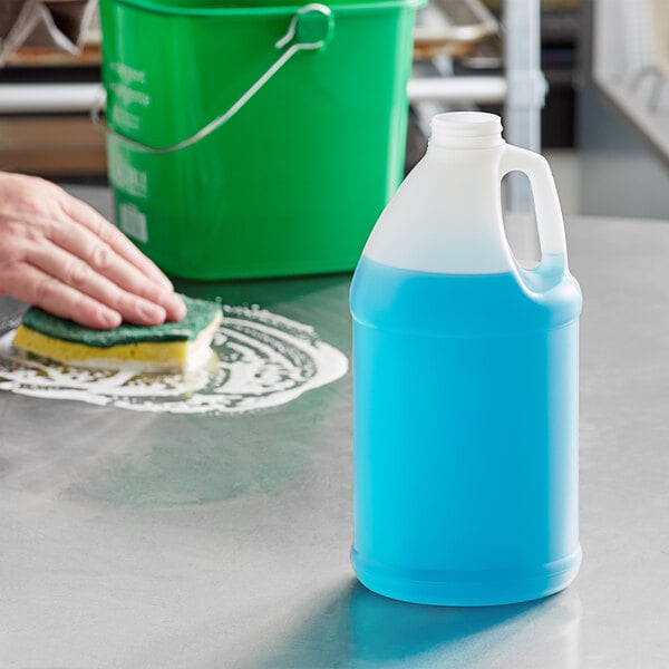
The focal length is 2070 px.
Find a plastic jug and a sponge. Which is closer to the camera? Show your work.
Plastic jug: at (464, 384), depth: about 108.8 cm
Sponge: at (125, 340), depth: about 156.3 cm
Comparison: 108.8 < 156.3
Closer: plastic jug
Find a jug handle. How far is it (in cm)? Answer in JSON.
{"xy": [541, 203], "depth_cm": 110.5}
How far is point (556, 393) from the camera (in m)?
1.106
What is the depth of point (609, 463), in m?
1.335
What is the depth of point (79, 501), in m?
1.293
